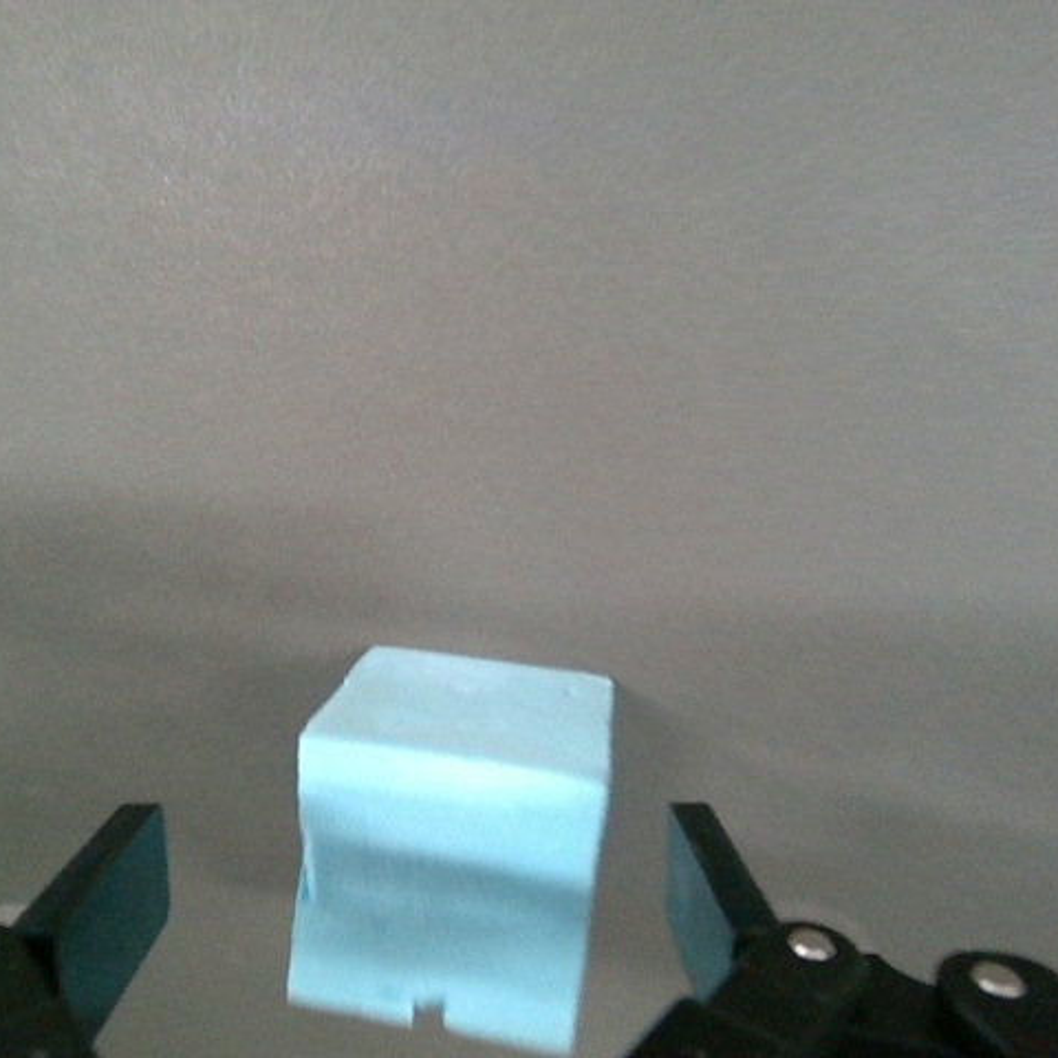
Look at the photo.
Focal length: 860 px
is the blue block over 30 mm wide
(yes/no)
Yes.
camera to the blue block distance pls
155 mm.
